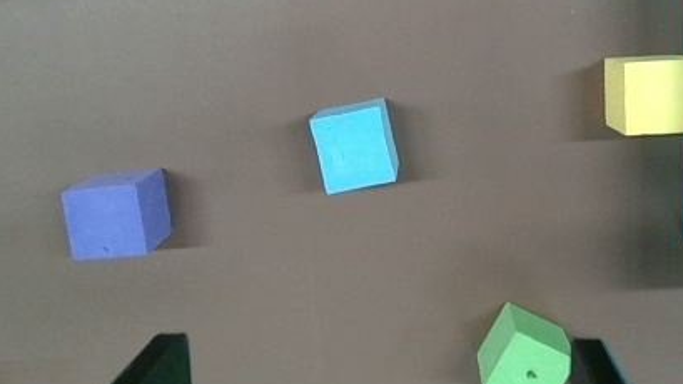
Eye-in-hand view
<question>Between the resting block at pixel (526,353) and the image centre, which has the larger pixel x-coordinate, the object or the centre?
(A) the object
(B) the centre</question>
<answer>A</answer>
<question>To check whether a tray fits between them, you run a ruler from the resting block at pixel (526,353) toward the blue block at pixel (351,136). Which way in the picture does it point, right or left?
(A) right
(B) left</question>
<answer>B</answer>
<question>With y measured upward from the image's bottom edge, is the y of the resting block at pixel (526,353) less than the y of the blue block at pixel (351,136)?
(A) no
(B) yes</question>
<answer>B</answer>
